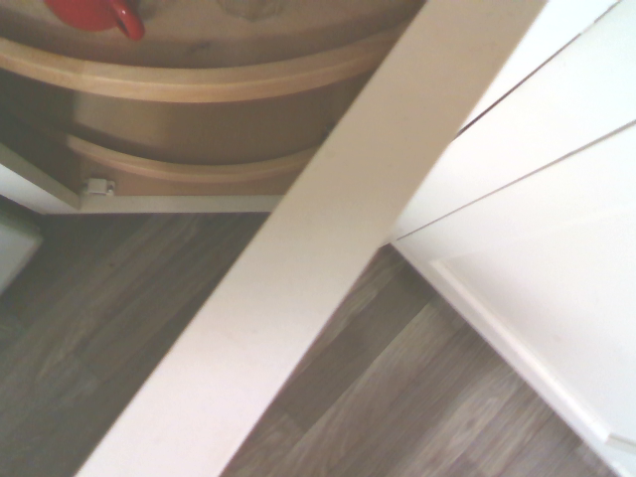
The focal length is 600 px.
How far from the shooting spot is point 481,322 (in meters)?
0.819

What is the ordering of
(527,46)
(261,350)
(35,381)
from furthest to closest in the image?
(35,381)
(527,46)
(261,350)

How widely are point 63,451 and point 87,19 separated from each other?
634mm

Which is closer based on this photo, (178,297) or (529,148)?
(529,148)

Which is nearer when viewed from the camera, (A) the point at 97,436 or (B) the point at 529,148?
(B) the point at 529,148

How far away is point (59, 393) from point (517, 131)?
72.0cm

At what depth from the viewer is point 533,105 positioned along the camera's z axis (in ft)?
1.281

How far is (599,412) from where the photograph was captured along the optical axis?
0.767 m

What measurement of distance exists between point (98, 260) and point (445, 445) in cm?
57.8

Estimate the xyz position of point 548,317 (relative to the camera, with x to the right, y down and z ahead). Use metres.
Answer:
(0.247, 0.091, 0.655)

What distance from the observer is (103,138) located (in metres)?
0.760

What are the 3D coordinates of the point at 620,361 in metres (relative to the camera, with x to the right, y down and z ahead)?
(0.296, 0.126, 0.597)

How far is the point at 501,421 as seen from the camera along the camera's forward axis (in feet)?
3.024

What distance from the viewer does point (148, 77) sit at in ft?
1.467

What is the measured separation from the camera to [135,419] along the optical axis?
0.100 m

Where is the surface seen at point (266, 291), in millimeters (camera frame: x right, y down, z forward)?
(-9, 10, 105)

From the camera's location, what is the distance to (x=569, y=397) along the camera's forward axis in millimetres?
801

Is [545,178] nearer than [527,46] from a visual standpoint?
No

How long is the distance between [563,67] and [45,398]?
31.21 inches

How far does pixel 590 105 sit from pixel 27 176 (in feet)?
1.679

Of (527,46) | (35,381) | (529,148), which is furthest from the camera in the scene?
(35,381)

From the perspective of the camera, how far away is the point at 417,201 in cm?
66.7

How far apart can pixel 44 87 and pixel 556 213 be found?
602mm
